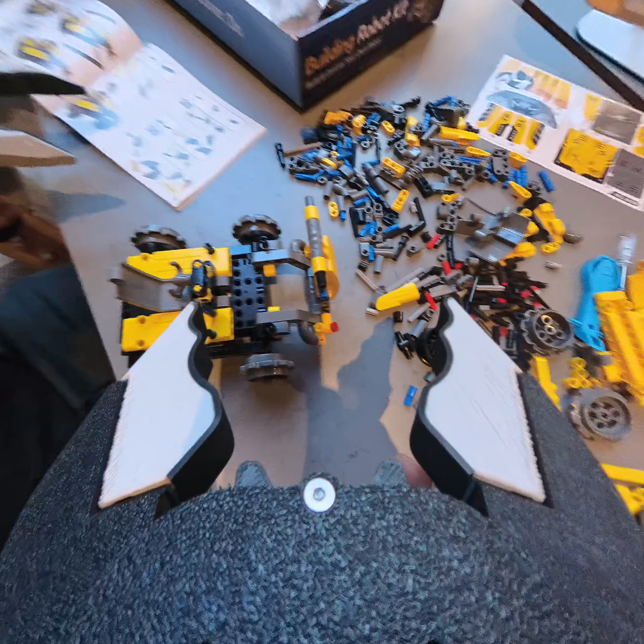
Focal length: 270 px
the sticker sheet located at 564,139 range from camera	0.28 m
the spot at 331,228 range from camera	0.25 m
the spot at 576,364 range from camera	0.21 m
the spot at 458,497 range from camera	0.06 m
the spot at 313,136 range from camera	0.27 m
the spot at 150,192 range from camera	0.26 m
